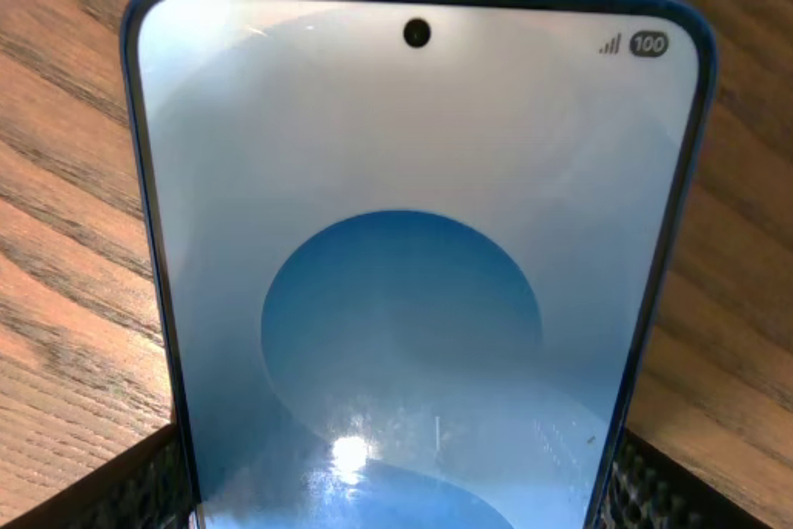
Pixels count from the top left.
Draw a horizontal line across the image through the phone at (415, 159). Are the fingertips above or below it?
below
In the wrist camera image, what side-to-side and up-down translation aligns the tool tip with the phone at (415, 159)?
right 0.003 m / up 0.057 m
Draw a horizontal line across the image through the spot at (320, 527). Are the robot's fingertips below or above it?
above
